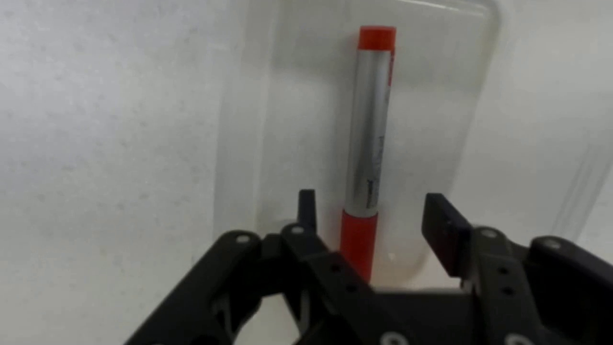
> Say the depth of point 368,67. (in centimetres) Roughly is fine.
16 centimetres
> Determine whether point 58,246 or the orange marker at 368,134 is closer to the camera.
The orange marker at 368,134
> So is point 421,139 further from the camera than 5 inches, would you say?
Yes
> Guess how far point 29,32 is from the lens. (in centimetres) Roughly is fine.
16 centimetres
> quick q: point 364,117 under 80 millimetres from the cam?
No
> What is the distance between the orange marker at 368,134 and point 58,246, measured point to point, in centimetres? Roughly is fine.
19 centimetres
